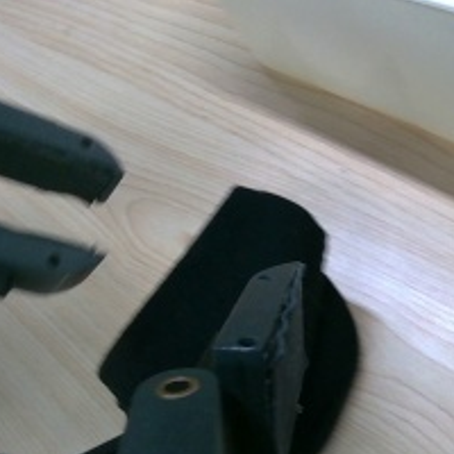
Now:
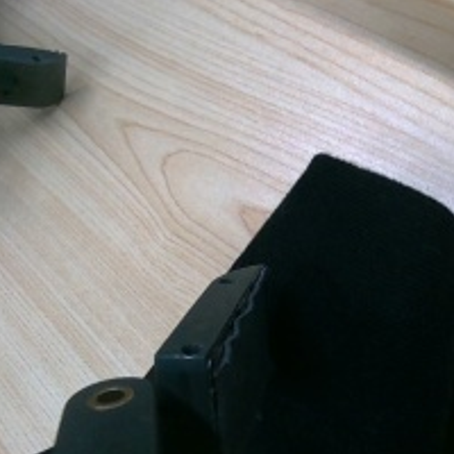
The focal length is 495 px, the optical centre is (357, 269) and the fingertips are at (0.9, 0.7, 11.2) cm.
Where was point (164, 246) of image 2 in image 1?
[127, 268]
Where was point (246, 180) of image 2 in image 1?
[191, 218]
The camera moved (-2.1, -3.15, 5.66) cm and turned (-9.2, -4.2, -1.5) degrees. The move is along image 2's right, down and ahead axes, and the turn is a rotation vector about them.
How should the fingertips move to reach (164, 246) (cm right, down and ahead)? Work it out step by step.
Match in image 1: (127, 268)
Lens distortion: small
Corrected for the turn = (127, 268) rotated by (9.2, 4.2, 1.5) degrees = (168, 184)
Shift in y = 184 - 246 = -62 px
Pixels from centre = 184 - 269 = -85 px
Depth = (focal length × move down - pixels from centre × move ahead) / shift = (495 × (-3.15) - (-85) × 5.66) / (-62) = (-1559.25 - (-481.1)) / (-62) = -1078.15 / (-62) = 17.4 cm
Right of the camera = (x - centre x) × depth / focal length = (164 - 357) × 17.4 / 495 = -6.8 cm
Down from the camera = (y - centre y) × depth / focal length = (246 - 269) × 17.4 / 495 = -0.8 cm
From the fingertips = (right, down, depth) - fingertips = (-6.8, -0.8, 17.4) - (0.9, 0.7, 11.2) = (-7.7, -1.5, 6.2) cm
Between the fingers? no
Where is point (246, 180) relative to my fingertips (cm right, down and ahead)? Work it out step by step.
Match in image 1: (191, 218)
Lens distortion: small
Corrected for the turn = (191, 218) rotated by (9.2, 4.2, 1.5) degrees = (229, 134)
Shift in y = 134 - 180 = -46 px
Pixels from centre = 134 - 269 = -135 px
Depth = (focal length × move down - pixels from centre × move ahead) / shift = (495 × (-3.15) - (-135) × 5.66) / (-46) = (-1559.25 - (-764.1)) / (-46) = -795.15 / (-46) = 17.3 cm
Right of the camera = (x - centre x) × depth / focal length = (246 - 357) × 17.3 / 495 = -3.9 cm
Down from the camera = (y - centre y) × depth / focal length = (180 - 269) × 17.3 / 495 = -3.1 cm
From the fingertips = (right, down, depth) - fingertips = (-3.9, -3.1, 17.3) - (0.9, 0.7, 11.2) = (-4.8, -3.8, 6.1) cm
Between the fingers? no
